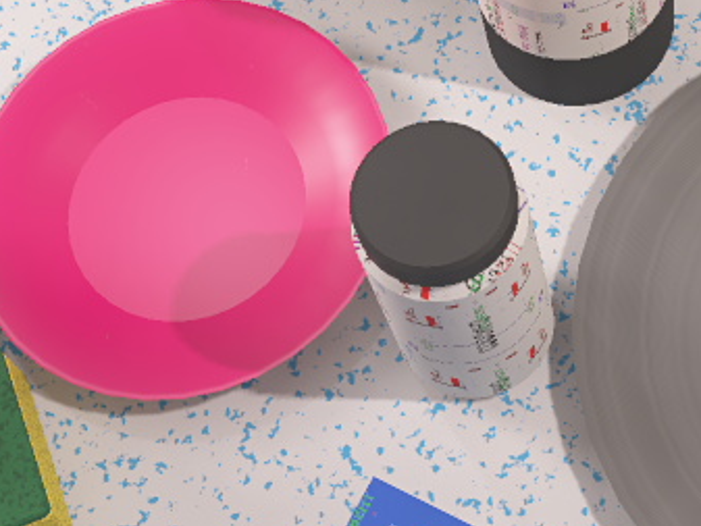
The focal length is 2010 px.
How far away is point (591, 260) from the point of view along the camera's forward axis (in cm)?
75.3

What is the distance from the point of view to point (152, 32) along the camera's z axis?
826 mm

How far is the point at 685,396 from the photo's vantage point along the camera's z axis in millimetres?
735

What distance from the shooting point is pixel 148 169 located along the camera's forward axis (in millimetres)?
816

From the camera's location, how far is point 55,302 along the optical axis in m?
0.793

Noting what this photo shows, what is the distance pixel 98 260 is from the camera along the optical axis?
805 millimetres

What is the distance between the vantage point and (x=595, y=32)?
743mm

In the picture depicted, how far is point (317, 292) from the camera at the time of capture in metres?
0.771

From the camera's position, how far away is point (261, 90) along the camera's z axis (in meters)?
0.817
